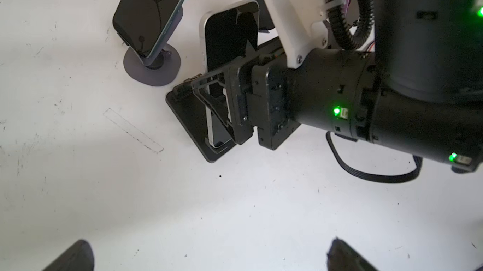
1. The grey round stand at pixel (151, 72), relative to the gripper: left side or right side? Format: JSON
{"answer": "left"}
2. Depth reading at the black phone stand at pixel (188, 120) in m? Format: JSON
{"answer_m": 0.337}
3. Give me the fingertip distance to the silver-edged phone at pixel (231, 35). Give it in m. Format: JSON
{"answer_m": 0.182}
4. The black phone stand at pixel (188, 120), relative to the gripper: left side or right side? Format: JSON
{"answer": "left"}
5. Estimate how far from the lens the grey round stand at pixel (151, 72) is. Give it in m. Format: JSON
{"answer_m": 0.357}
